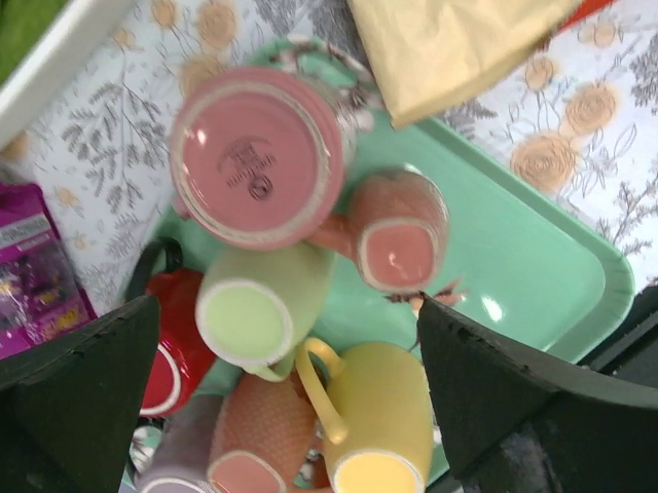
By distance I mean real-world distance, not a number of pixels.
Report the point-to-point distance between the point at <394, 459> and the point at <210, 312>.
139 millimeters

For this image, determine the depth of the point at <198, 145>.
203 millimeters

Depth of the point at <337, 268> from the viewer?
340 millimeters

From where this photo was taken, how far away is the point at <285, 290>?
245 millimeters

